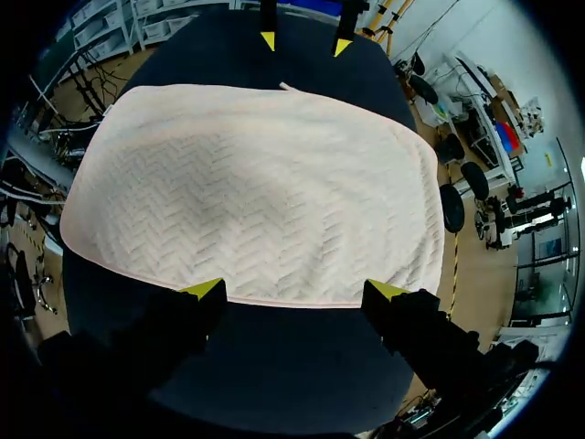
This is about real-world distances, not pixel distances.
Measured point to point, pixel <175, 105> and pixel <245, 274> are 30 cm apart.
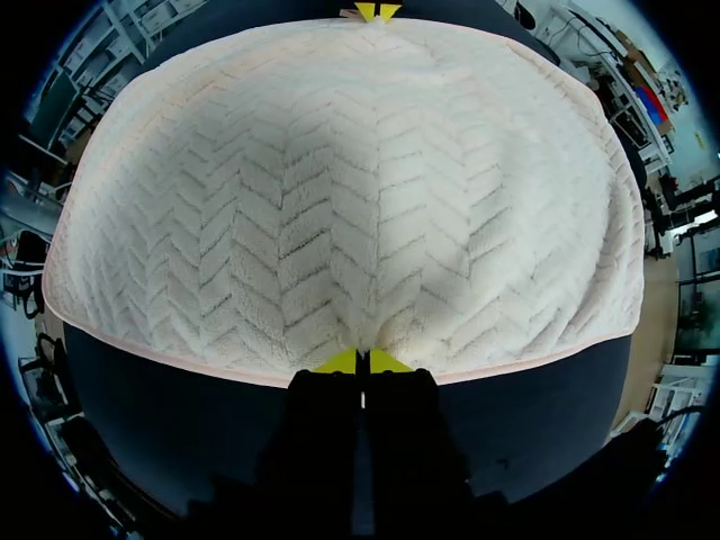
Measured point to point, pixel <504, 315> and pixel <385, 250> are 7 cm apart.
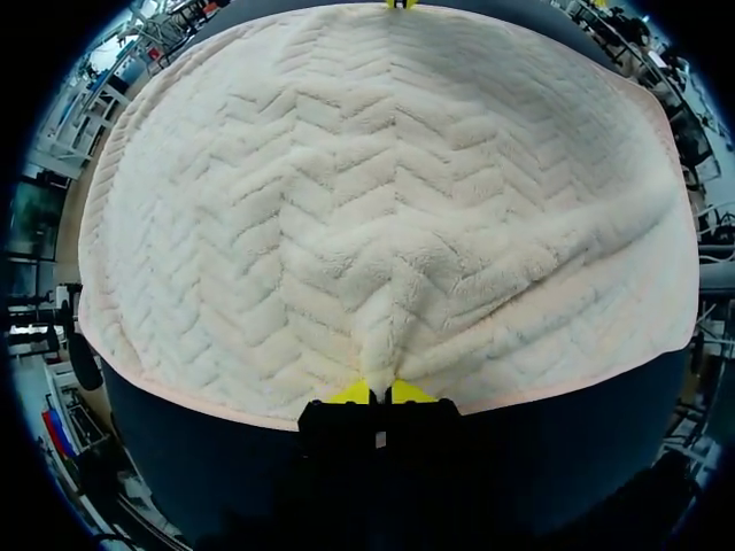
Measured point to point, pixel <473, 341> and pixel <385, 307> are 4 cm apart.
